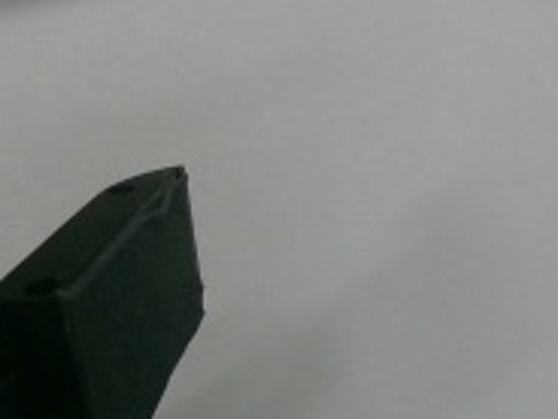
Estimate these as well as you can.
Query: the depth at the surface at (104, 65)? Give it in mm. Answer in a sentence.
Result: The depth is 180 mm.
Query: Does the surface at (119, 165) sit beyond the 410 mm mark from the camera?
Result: No
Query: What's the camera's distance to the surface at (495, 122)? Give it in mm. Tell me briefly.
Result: 185 mm.
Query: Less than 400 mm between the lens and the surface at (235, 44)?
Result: Yes
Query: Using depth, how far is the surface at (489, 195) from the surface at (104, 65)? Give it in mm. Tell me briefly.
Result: approx 107 mm
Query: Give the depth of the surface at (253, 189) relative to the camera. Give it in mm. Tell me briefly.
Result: Looks like 165 mm.
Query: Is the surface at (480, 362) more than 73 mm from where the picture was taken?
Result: Yes
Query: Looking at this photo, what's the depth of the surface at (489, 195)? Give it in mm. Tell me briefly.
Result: Close to 172 mm.
